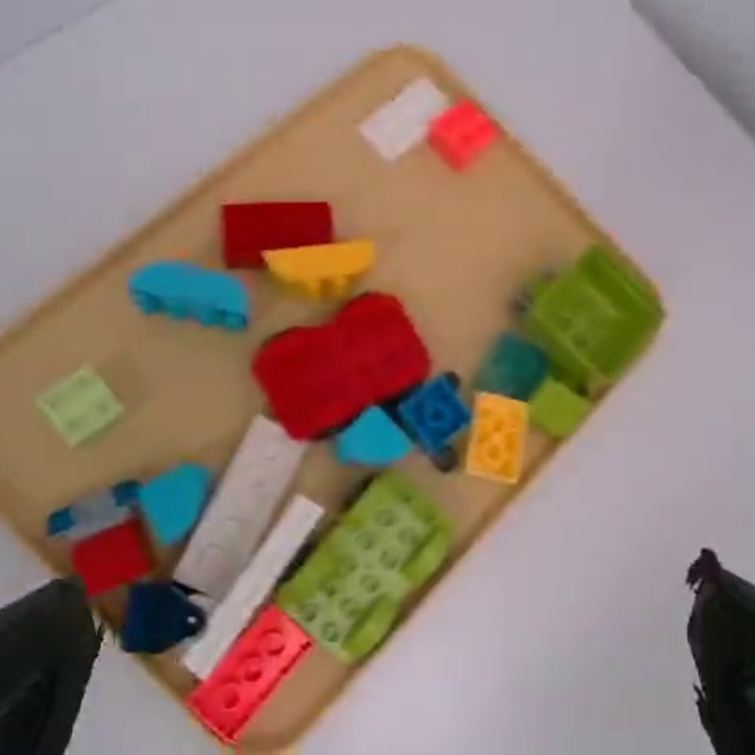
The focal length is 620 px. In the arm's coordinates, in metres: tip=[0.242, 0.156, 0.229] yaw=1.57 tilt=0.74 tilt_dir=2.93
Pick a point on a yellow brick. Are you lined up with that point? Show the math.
Yellow brick: at (496, 439)
Where the gripper would land, going straight down: (307, 567)
Offset right in the picture: about 0.108 m
Offset up in the picture: about 0.070 m
Picture right, in the arm's axes = (cos(yaw), sin(yaw)) = (cos(1.57), sin(1.57)) = (0.001, 1.000)
Picture up, in the arm's axes = (-sin(yaw), cos(yaw)) = (-1.000, 0.001)
Move = offset right * picture right + offset up * picture up = 0.108 * (0.001, 1.000) + 0.070 * (-1.000, 0.001) = (-0.070, 0.108) m
Target = tip + move = (0.242, 0.156) + (-0.070, 0.108) = (0.172, 0.264) m
Length of the move = sqrt((-0.070)^2 + 0.108^2) = 0.129 m
Lined up (within 0.02 m)? 0.129 >= 0.02, so no
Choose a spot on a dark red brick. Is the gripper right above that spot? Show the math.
Dark red brick: at (279, 235)
Where the gripper would land, going straight down: (307, 567)
Offset right in the picture: about -0.022 m
Offset up in the picture: about 0.183 m
Picture right, in the arm's axes = (cos(yaw), sin(yaw)) = (cos(1.57), sin(1.57)) = (0.001, 1.000)
Picture up, in the arm's axes = (-sin(yaw), cos(yaw)) = (-1.000, 0.001)
Move = offset right * picture right + offset up * picture up = -0.022 * (0.001, 1.000) + 0.183 * (-1.000, 0.001) = (-0.183, -0.022) m
Target = tip + move = (0.242, 0.156) + (-0.183, -0.022) = (0.059, 0.134) m
Length of the move = sqrt((-0.183)^2 + (-0.022)^2) = 0.184 m
Lined up (within 0.02 m)? 0.184 >= 0.02, so no
